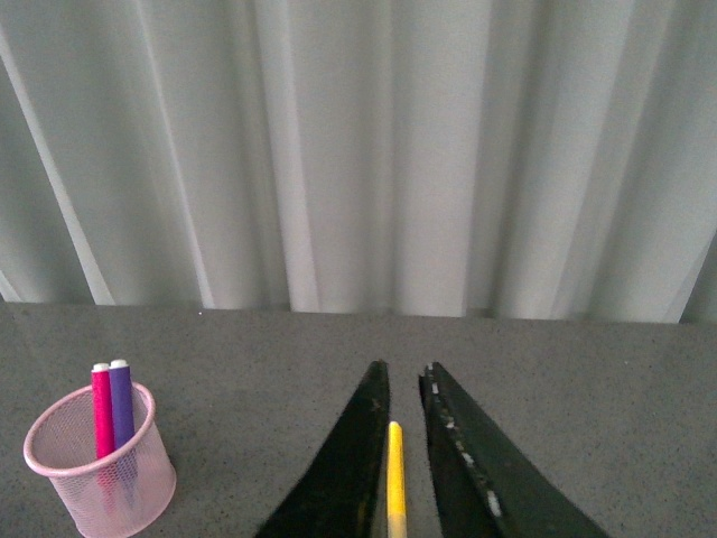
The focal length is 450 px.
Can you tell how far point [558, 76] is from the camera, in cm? Roughly 48.2 cm.
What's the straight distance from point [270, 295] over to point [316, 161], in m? Looks like 0.247 m.
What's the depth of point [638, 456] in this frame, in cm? Its depth is about 41.8 cm.
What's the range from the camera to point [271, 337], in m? Around 0.587 m.
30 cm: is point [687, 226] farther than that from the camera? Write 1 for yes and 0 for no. 1
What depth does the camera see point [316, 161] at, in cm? It's 52.1 cm away.
